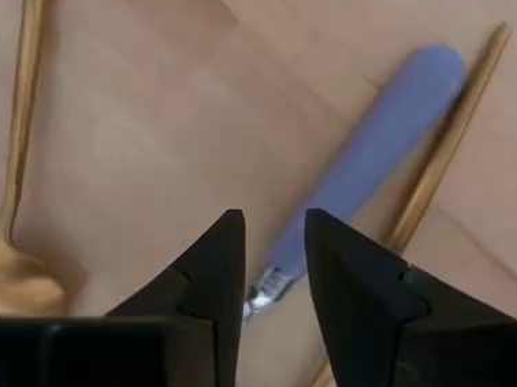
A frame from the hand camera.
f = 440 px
### In this camera frame, is the gold spoon handle located at (446, 133) above or below where the gripper is pointing, i.e. should it move up or down? Reply in plain English.
In my own camera frame, to point at the gold spoon handle located at (446, 133) I have to go up.

### to get to the lavender-handled spoon located at (365, 166), which way does the gripper go and how far on each axis
In centimeters, please. Reply in plain English.
The move that takes the tool tip to the lavender-handled spoon located at (365, 166), in its own frame, is 2.8 centimeters right, 0.3 centimeters up and 2.9 centimeters forward.

### The gold spoon handle located at (446, 133) left of the gripper? Write 1 for yes and 0 for no.
0

### Would the gripper still be short of the gold spoon handle located at (446, 133) after advancing 9 centimeters in the direction it points? Write 1 for yes and 0 for no.
0

